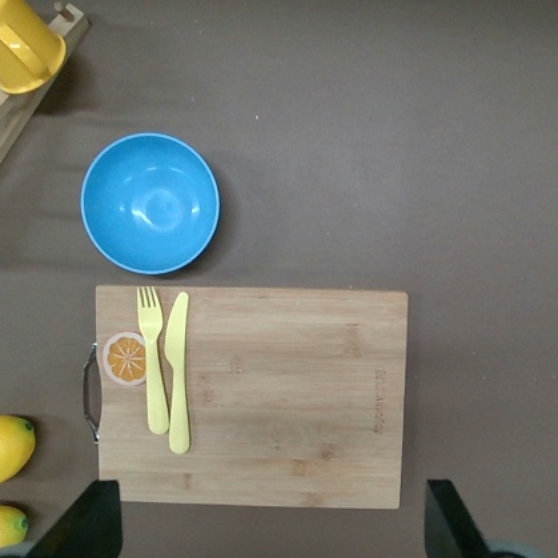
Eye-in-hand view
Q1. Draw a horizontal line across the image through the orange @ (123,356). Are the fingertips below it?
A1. Yep

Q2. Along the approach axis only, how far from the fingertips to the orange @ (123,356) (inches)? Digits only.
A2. 15.1

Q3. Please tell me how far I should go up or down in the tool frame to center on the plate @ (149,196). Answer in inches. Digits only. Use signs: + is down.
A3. -5.3

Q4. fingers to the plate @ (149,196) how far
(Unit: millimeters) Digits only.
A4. 441

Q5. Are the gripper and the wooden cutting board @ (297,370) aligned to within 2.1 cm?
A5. Nope

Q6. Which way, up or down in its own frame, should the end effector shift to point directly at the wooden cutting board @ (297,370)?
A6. down

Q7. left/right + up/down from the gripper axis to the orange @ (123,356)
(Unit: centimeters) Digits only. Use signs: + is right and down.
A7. -18.6, 3.6

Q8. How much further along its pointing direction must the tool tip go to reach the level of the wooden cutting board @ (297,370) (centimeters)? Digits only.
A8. 38.4

